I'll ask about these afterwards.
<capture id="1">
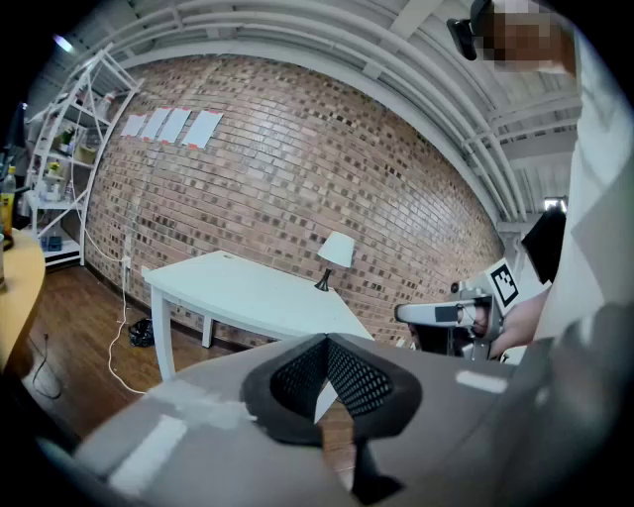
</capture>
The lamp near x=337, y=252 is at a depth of 0.835 m.
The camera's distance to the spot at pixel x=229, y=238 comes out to 0.876 m.
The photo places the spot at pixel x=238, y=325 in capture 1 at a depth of 0.394 m.
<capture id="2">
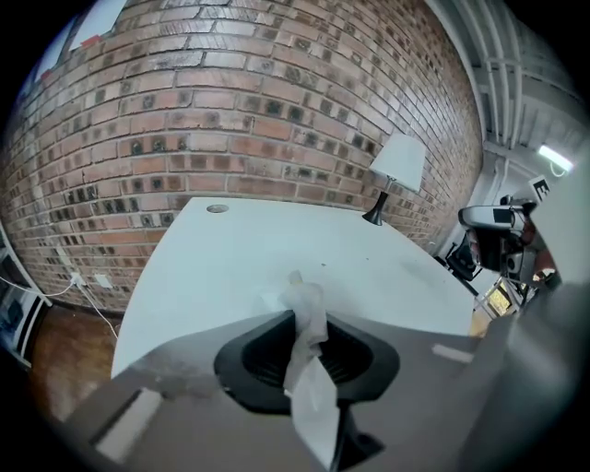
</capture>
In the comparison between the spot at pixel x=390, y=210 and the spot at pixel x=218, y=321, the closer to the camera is the spot at pixel x=218, y=321.
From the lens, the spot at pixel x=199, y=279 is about 0.164 m away.
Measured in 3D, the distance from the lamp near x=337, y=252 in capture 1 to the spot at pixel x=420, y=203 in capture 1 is 0.933 m.
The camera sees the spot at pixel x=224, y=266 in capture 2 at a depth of 0.194 m.
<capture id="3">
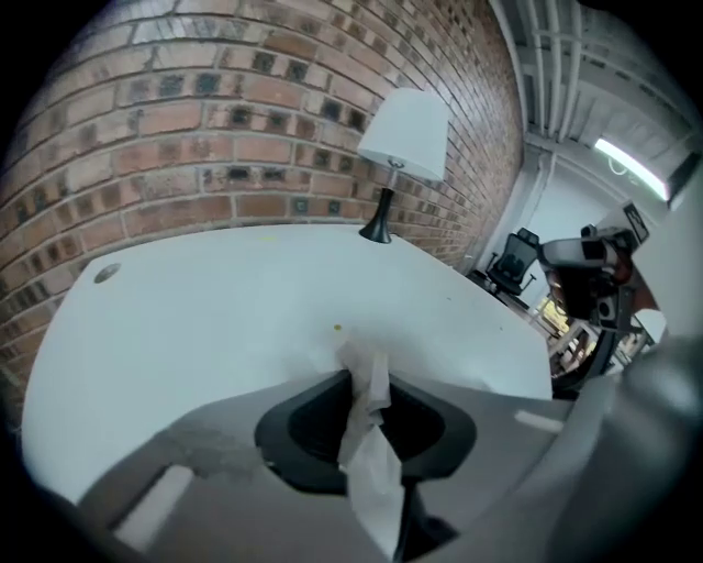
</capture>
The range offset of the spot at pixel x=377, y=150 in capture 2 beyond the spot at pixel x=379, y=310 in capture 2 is 0.310 m.
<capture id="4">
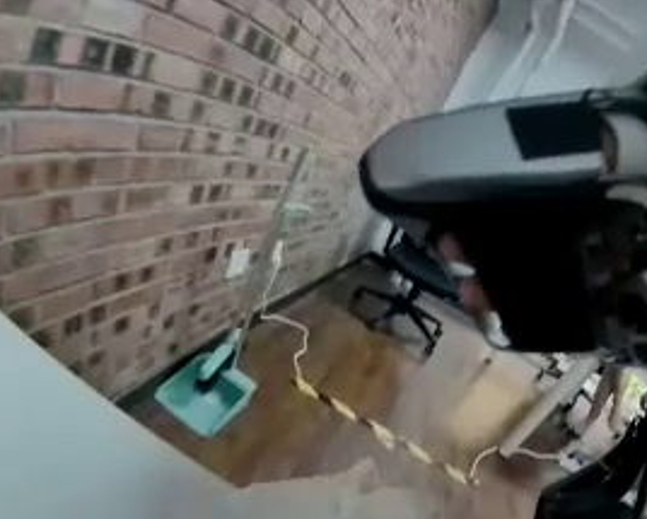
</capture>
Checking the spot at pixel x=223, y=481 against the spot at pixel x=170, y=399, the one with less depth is the spot at pixel x=223, y=481.
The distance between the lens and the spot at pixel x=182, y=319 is 1.061 m.
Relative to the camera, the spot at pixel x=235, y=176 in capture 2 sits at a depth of 0.390 m.
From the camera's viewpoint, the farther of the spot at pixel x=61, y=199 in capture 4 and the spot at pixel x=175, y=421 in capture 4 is the spot at pixel x=175, y=421 in capture 4.
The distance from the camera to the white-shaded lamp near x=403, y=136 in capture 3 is 0.249 m.
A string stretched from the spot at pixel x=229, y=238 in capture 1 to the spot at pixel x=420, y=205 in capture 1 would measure 1.510 m.
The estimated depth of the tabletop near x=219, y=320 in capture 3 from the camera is 0.138 m.
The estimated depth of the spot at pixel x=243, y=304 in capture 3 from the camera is 0.163 m.
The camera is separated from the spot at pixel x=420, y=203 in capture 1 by 1.125 m.
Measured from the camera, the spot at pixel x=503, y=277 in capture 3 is 1.823 m away.
